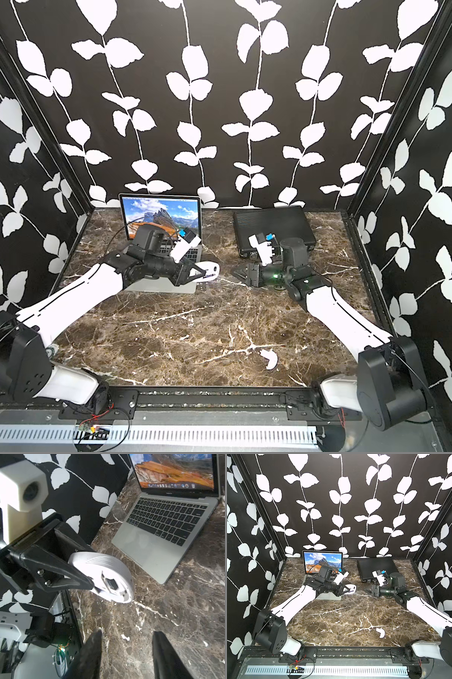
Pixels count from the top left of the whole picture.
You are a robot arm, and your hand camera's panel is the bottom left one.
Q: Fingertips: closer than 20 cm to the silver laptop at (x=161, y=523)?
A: no
